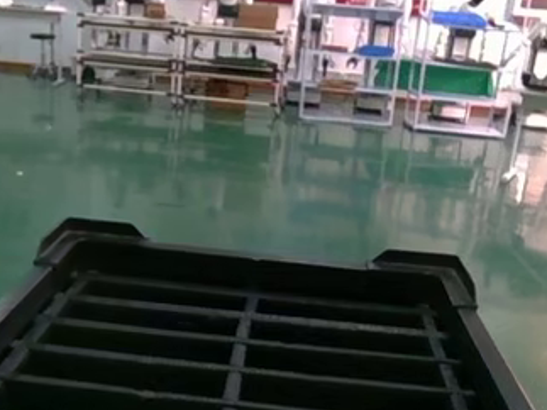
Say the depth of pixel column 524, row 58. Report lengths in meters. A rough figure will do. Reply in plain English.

The distance between the lens and pixel column 524, row 58 is 6.25 m.

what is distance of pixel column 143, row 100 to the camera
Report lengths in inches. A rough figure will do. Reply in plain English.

In this image, the depth of pixel column 143, row 100 is roughly 246 in.

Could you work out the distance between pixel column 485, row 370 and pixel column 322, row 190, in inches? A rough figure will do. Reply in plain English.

The estimated distance from pixel column 322, row 190 to pixel column 485, row 370 is 142 in.

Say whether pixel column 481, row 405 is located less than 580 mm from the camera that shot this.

yes

